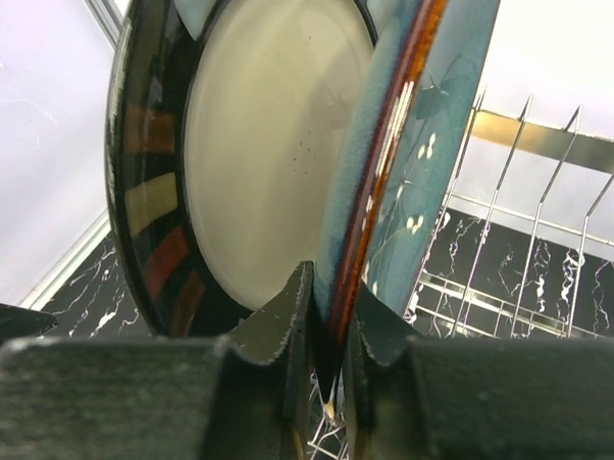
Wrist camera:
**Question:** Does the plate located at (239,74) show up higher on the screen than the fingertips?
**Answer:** Yes.

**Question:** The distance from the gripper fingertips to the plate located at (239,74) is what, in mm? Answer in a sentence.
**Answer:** Distance is 77 mm.

